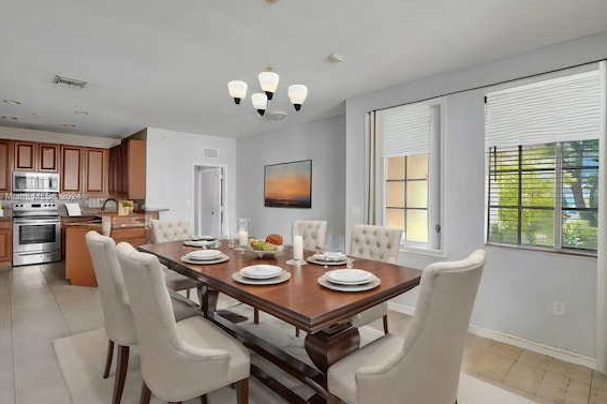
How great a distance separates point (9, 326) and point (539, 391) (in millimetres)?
4495

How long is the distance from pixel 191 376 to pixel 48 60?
9.97 ft

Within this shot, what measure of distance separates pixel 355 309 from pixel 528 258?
216cm

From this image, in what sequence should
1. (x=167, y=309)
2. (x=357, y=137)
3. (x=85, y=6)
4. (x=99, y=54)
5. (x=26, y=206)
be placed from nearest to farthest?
(x=167, y=309) → (x=85, y=6) → (x=99, y=54) → (x=357, y=137) → (x=26, y=206)

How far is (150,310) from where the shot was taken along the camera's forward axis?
1.36m

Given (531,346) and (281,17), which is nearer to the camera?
(281,17)

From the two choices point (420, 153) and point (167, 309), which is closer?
point (167, 309)

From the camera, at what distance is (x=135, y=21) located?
2.12 m

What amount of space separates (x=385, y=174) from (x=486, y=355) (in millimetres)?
2012

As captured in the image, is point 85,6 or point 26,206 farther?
point 26,206

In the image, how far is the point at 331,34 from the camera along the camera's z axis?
2.35m

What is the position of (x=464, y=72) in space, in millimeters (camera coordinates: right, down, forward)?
(1547, -1255, 3075)

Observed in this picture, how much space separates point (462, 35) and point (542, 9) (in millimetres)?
474

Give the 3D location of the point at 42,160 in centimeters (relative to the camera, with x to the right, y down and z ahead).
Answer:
(-488, -78, 555)

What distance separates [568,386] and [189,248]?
301 centimetres

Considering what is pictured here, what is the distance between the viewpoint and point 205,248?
269 cm

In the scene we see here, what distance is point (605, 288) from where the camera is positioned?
240cm

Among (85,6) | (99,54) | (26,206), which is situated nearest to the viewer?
(85,6)

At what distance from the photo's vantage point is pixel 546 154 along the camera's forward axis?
2.79m

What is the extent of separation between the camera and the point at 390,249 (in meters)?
2.73

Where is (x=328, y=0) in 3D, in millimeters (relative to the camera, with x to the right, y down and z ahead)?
(152, -1259, 1934)

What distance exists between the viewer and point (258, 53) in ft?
8.59

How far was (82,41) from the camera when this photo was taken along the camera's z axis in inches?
92.7
